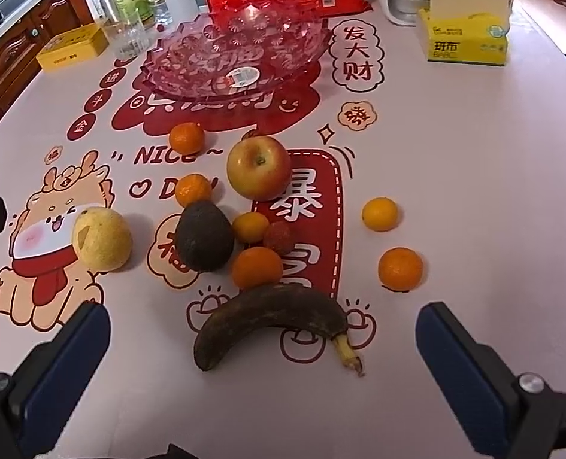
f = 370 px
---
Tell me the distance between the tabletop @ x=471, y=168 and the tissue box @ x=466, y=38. 22.2cm.
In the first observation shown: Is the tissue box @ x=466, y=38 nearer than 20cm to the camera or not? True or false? False.
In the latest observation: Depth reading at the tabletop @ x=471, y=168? 37.4cm.
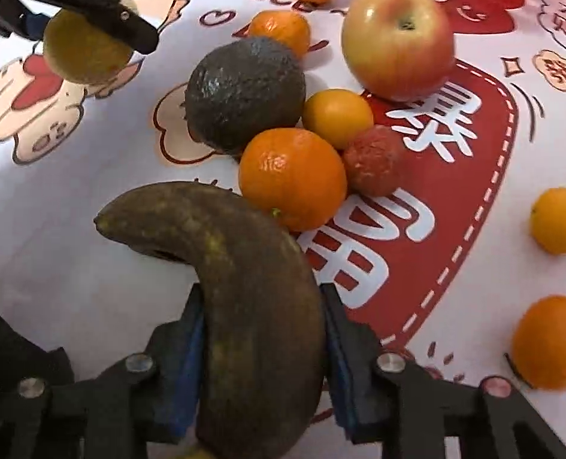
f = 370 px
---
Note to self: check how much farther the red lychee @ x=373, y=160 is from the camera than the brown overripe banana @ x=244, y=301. 5.7cm.
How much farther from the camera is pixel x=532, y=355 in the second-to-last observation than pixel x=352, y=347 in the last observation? 17.1cm.
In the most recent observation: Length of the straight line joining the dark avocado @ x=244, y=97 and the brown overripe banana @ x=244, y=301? 9.3cm.
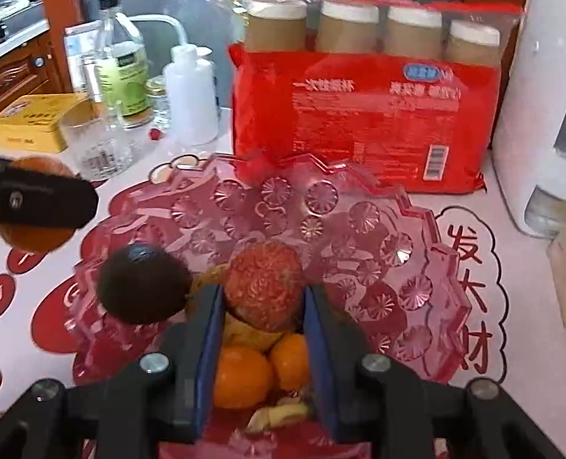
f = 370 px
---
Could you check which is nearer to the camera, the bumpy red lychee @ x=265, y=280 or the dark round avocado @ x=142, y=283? The bumpy red lychee.
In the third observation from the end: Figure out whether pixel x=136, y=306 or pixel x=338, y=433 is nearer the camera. Pixel x=338, y=433.
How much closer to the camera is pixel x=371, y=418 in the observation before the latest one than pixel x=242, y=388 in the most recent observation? 13.0cm.
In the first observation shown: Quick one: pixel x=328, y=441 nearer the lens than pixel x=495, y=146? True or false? True.
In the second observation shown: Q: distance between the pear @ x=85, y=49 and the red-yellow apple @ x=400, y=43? 16.9cm.
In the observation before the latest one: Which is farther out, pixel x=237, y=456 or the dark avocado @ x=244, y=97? The dark avocado @ x=244, y=97.
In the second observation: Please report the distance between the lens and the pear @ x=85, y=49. 16.3cm.
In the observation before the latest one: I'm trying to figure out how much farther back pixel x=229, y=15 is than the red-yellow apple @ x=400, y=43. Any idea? 10.1cm.
